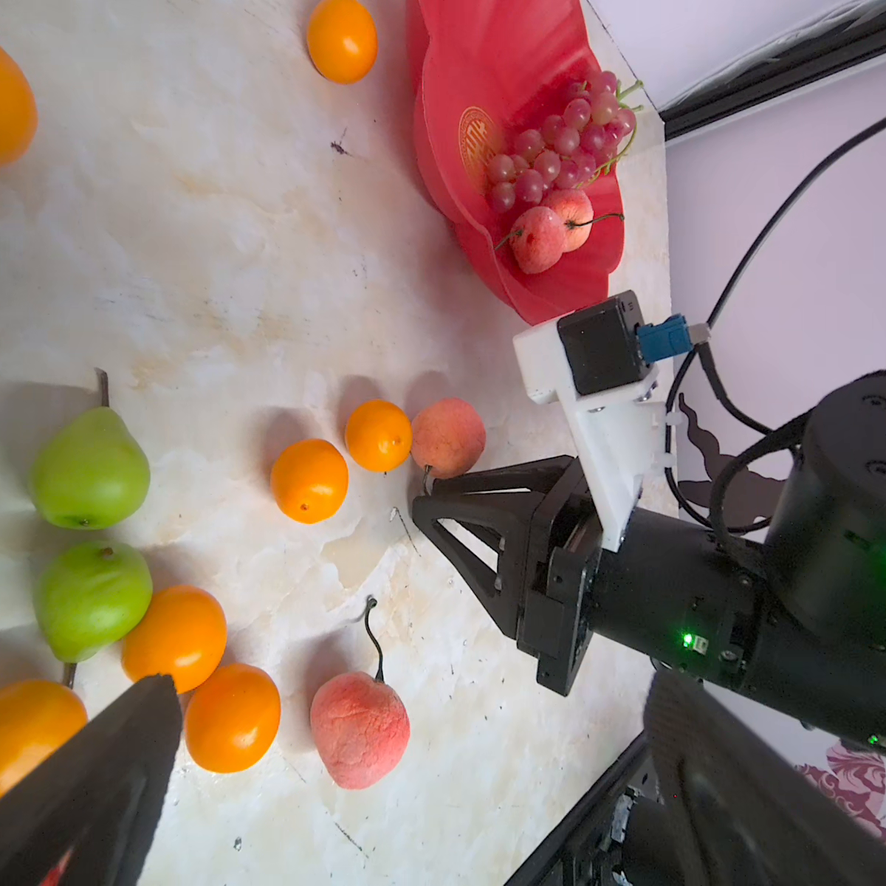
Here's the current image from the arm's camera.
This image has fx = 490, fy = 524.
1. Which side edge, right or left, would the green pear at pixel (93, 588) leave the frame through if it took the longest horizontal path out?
Right.
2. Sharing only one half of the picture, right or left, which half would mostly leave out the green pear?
Right.
